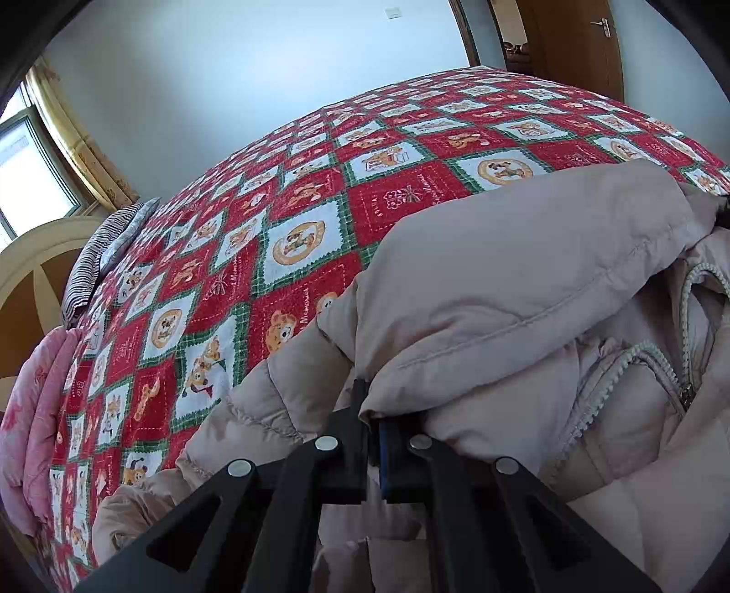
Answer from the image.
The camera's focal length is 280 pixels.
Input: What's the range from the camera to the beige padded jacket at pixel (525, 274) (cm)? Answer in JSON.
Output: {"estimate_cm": 8.3}
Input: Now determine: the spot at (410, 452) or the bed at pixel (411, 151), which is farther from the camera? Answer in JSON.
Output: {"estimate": "bed at pixel (411, 151)"}
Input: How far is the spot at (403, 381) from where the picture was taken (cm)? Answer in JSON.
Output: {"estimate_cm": 8.2}
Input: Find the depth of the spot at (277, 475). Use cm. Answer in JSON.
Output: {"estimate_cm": 6.3}
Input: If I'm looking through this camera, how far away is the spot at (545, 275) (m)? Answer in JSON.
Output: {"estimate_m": 0.080}
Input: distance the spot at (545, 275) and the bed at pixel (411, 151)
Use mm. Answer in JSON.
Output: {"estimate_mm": 259}
